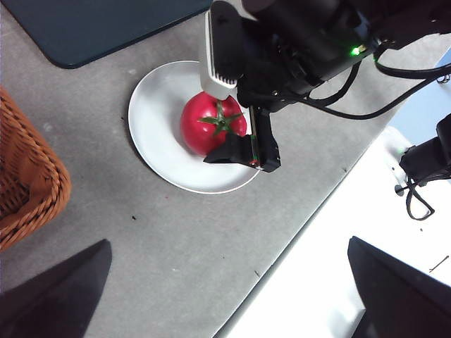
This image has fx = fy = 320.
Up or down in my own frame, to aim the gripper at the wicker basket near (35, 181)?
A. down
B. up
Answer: A. down
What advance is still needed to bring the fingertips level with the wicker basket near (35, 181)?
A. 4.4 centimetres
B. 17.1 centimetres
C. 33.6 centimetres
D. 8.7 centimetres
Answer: B. 17.1 centimetres
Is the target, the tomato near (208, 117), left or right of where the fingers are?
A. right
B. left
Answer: B. left
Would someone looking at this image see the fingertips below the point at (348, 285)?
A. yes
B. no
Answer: B. no
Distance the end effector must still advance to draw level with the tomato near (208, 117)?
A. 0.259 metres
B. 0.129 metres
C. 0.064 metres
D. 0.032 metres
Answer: A. 0.259 metres
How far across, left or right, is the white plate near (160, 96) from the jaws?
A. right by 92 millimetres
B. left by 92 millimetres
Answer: B. left by 92 millimetres
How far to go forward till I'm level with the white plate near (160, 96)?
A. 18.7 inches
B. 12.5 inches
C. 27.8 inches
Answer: B. 12.5 inches
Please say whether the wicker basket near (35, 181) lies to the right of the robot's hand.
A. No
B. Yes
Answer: A. No
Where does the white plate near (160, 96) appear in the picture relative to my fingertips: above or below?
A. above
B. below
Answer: A. above
